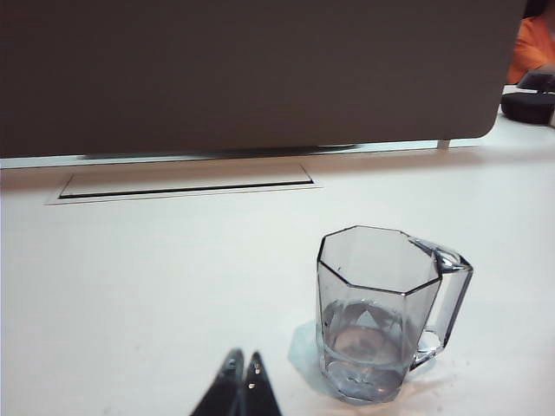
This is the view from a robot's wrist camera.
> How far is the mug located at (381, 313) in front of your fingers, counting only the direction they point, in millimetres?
Something like 107 mm.
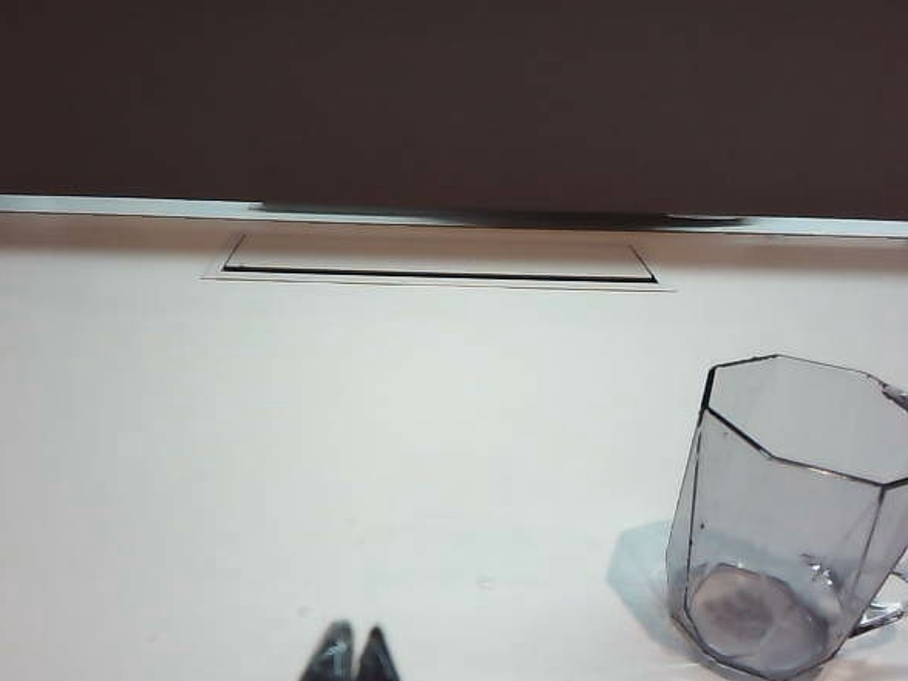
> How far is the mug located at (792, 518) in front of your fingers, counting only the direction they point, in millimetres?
Something like 107 mm.
